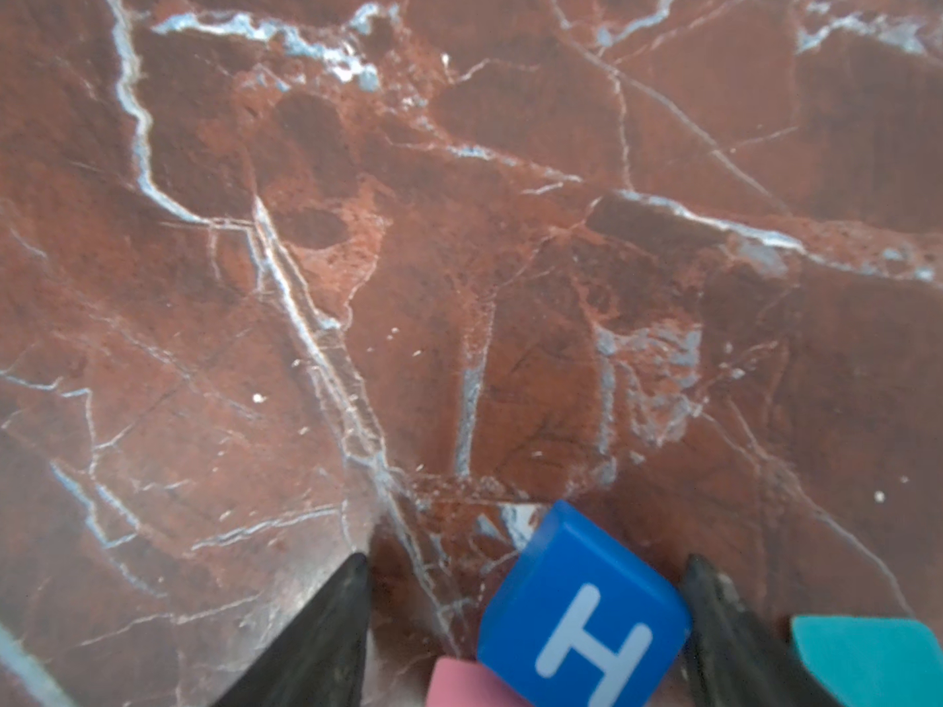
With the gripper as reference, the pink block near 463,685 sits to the left.
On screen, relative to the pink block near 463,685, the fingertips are higher.
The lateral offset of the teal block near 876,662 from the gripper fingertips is 7.4 centimetres to the right.
